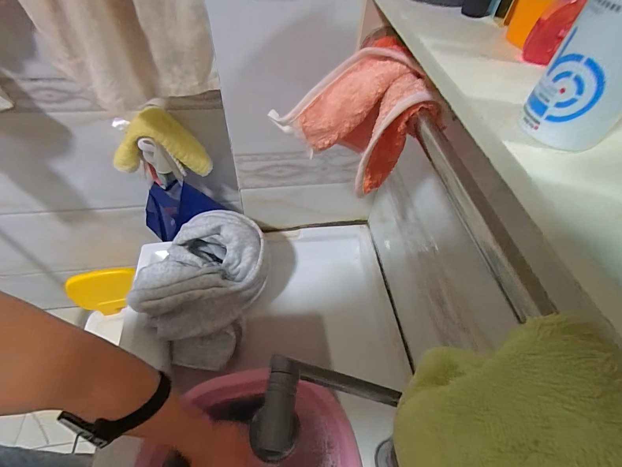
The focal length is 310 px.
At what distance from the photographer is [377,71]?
29.0cm

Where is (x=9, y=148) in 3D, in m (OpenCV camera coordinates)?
(-0.695, -0.195, 0.712)

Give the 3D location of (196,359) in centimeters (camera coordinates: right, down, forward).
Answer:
(-20.3, 22.3, 54.8)

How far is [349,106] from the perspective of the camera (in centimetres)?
31.0

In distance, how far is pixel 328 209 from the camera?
0.64 metres

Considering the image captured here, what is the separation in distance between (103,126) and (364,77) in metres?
0.68

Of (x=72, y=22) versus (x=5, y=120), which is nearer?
(x=72, y=22)

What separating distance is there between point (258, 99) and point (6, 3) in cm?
47.2

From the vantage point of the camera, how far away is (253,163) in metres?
0.53

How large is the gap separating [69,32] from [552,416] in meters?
0.62

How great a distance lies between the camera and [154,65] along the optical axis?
1.560ft

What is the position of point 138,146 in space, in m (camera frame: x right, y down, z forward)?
(-0.355, -0.180, 0.637)

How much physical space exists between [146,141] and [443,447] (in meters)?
0.69

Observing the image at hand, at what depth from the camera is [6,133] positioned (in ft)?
2.24

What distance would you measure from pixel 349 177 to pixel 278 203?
146mm

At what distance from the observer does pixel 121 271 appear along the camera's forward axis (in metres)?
0.95

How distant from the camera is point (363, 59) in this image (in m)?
0.29

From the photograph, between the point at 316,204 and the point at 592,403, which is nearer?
the point at 592,403

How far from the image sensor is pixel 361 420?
0.49m

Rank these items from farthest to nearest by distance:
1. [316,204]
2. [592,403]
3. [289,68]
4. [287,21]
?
[316,204], [289,68], [287,21], [592,403]

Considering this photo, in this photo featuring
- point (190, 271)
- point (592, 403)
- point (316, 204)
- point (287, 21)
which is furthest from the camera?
point (316, 204)

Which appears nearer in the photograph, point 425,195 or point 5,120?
point 425,195

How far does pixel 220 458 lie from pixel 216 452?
12 mm
